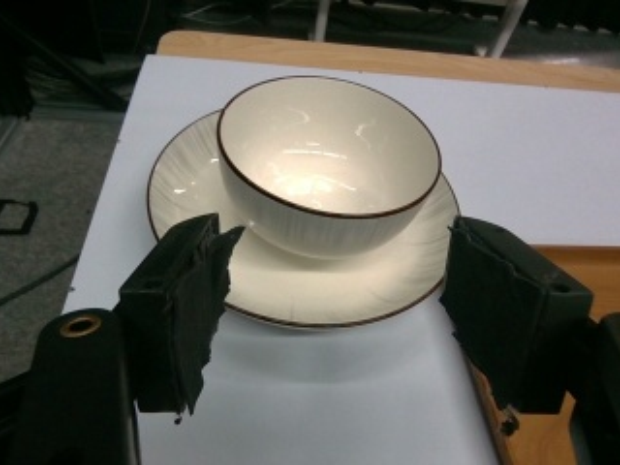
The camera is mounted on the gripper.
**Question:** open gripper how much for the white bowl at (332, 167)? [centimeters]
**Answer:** 11cm

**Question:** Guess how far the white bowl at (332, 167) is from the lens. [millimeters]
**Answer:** 278mm

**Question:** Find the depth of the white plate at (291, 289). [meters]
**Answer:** 0.23m

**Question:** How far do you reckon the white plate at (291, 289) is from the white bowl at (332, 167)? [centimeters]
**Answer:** 9cm

